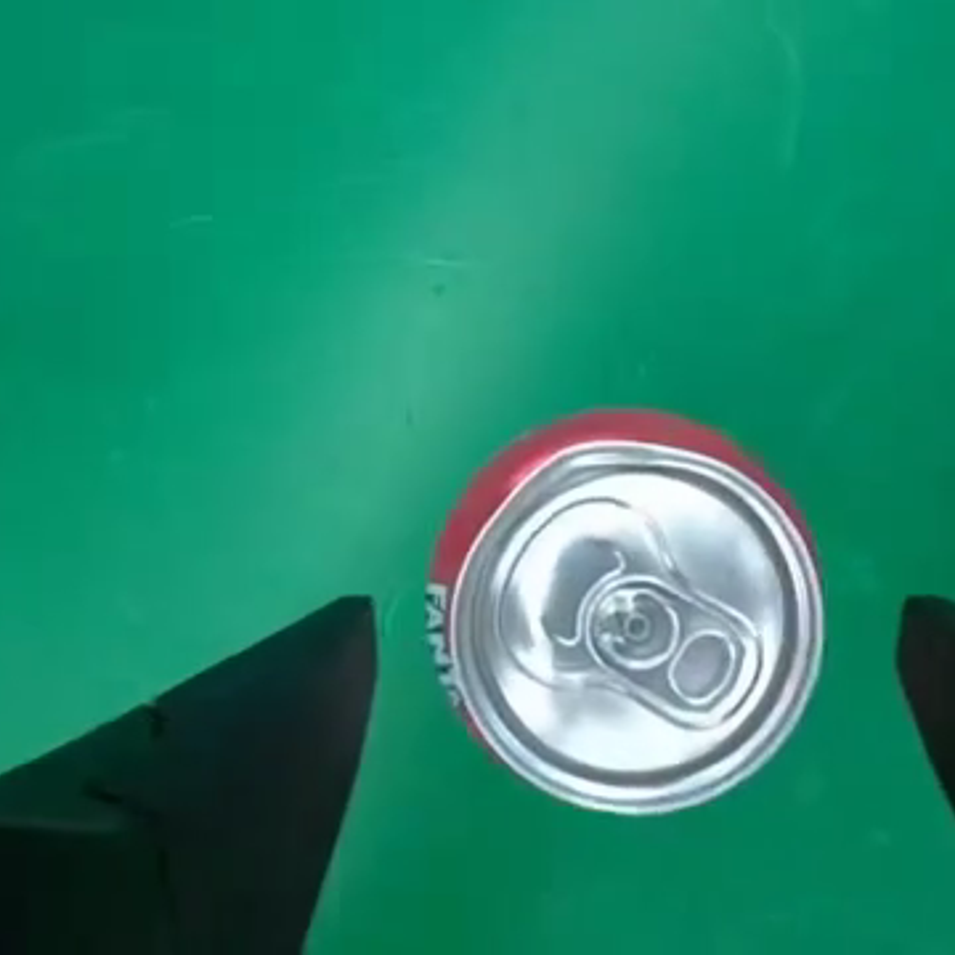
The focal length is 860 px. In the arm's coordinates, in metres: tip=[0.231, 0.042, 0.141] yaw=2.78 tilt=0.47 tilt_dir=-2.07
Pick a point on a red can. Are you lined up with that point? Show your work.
Red can: at (627, 624)
Going straight down, the gripper lands at: (634, 633)
Gap right in the picture ≈ -0.001 m
Gap up in the picture ≈ 0.002 m
Picture right, in the arm's axes = (cos(yaw), sin(yaw)) = (cos(2.78), sin(2.78)) = (-0.935, 0.354)
Picture up, in the arm's axes = (-sin(yaw), cos(yaw)) = (-0.354, -0.935)
Move = gap right × picture right + gap up × picture up = -0.001 × (-0.935, 0.354) + 0.002 × (-0.354, -0.935) = (0.000, -0.002) m
New position = tip + move = (0.231, 0.042) + (0.000, -0.002) = (0.231, 0.040) m
Length of the move = √(0.000² + (-0.002)²) = 0.002 m
Lined up (within 0.02 m)? 0.002 < 0.02, so yes
